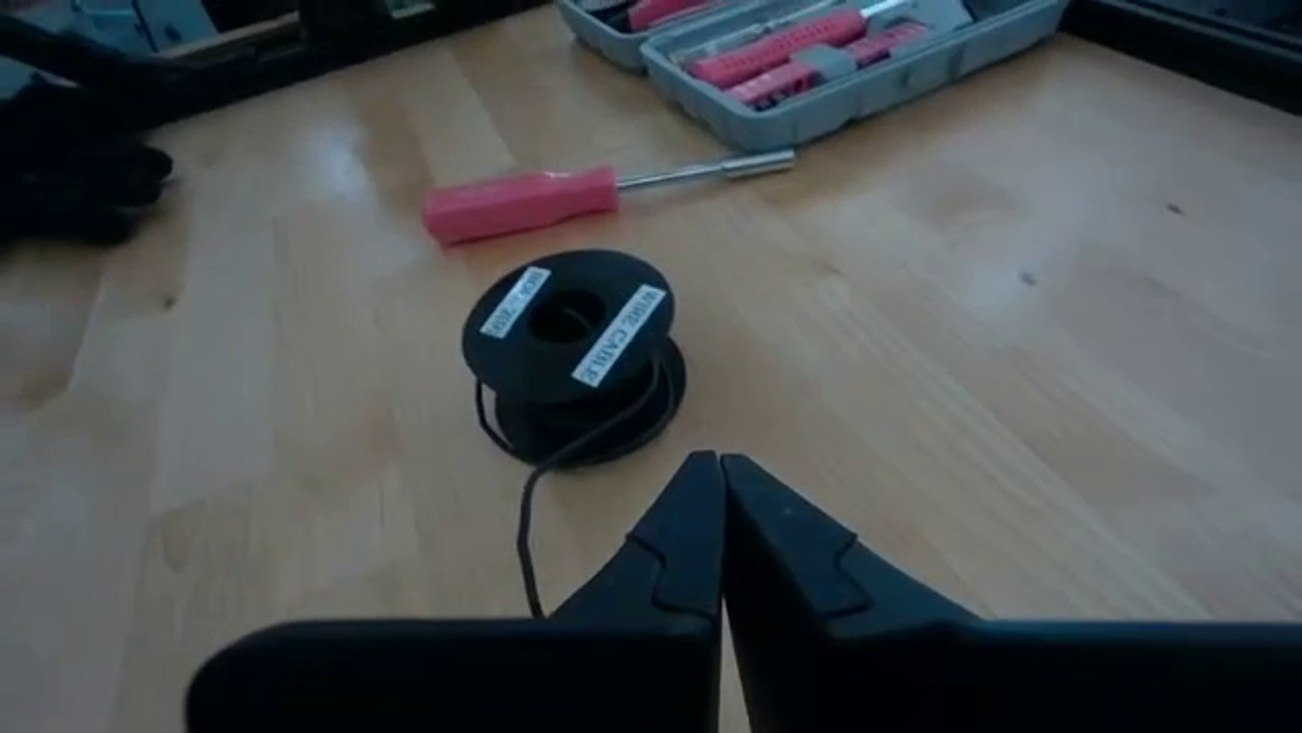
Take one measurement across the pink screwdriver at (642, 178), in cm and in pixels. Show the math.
True span ≈ 17.0 cm
Endpoints: (423, 221), (791, 150)
Span in the image = √((791 - 423)² + (221 - 150)²) = 375 px
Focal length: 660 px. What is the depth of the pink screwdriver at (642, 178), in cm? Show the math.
Distance = focal length × true span / span in the image = 660 × 17.0 / 375 = 29.9 cm
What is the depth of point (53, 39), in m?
0.417
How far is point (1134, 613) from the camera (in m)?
0.155
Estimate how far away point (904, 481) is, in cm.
18.8
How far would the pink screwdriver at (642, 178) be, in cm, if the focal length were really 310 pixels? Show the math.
Distance = focal length × true span / span in the image = 310 × 17.0 / 375 = 14.1 cm
